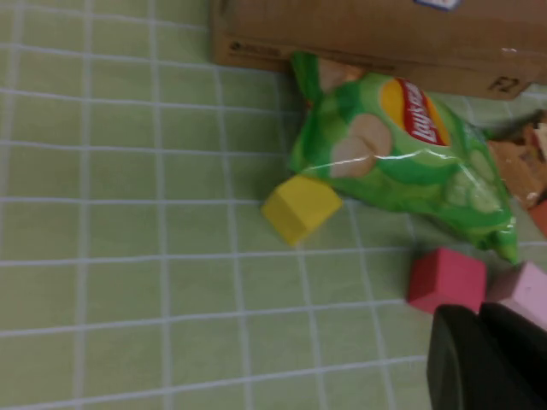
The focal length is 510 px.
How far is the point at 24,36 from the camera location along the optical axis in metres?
0.38

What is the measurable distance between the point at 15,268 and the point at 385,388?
0.24 m

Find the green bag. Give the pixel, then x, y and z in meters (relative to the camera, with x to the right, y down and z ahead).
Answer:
(402,157), at (0.087, -0.036, 0.342)

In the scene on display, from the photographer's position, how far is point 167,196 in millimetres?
356

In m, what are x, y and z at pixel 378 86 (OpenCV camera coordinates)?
(0.075, -0.088, 0.361)

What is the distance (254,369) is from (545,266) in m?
0.28

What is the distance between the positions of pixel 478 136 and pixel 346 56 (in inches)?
4.71

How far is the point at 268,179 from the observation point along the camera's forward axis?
1.279 ft

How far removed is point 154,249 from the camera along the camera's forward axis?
1.103ft

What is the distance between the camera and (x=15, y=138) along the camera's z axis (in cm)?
33.9

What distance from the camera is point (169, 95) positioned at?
39.6cm

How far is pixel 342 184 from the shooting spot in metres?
0.35

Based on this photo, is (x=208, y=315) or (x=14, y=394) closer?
(x=14, y=394)

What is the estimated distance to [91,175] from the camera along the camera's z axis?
345 mm

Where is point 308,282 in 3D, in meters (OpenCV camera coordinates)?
(0.026, 0.050, 0.363)

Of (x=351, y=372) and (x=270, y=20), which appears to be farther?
(x=270, y=20)

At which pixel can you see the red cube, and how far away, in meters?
[445, 279], 0.359 meters

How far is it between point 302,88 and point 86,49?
0.538ft

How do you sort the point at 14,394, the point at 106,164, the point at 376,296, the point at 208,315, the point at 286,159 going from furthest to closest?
1. the point at 286,159
2. the point at 376,296
3. the point at 106,164
4. the point at 208,315
5. the point at 14,394
